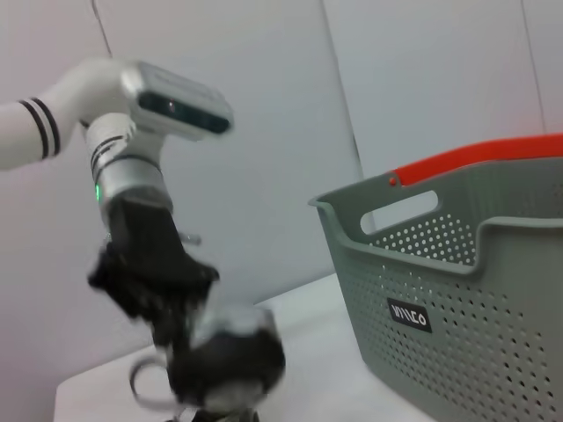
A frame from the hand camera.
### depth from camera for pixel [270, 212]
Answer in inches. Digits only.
36.5

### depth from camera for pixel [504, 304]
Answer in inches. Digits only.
13.3

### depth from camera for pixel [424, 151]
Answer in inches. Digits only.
32.3

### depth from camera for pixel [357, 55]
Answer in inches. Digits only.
35.0

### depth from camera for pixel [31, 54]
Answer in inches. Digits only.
31.0

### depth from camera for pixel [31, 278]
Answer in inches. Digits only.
32.1

